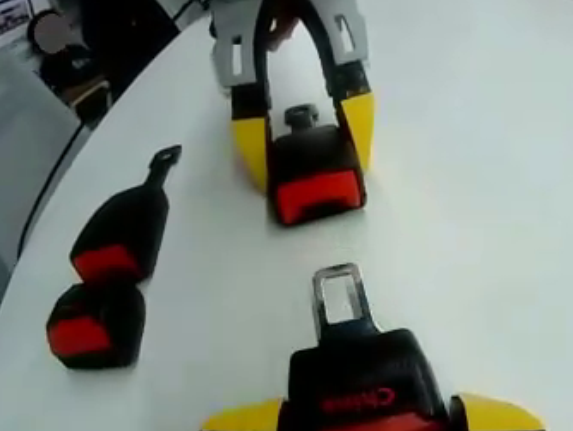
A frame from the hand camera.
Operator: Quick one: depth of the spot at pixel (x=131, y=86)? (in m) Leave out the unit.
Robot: 0.611
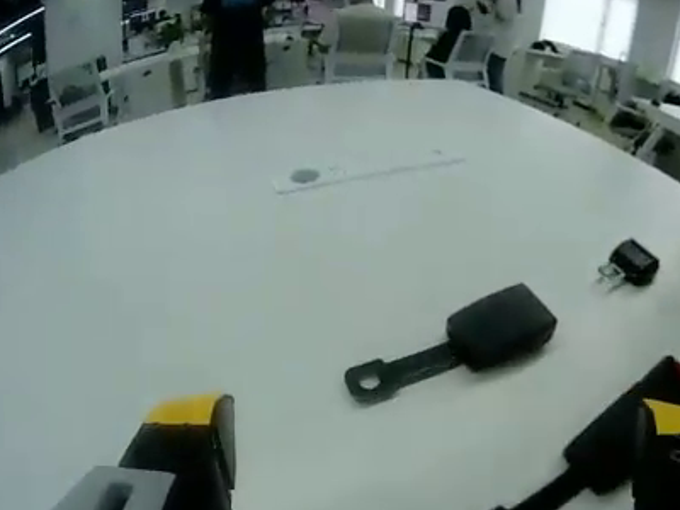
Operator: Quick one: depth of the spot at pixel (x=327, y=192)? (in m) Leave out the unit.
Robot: 0.440
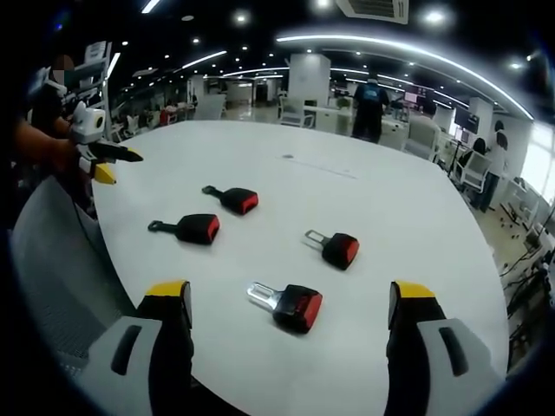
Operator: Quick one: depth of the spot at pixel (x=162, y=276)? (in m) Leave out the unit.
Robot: 0.229
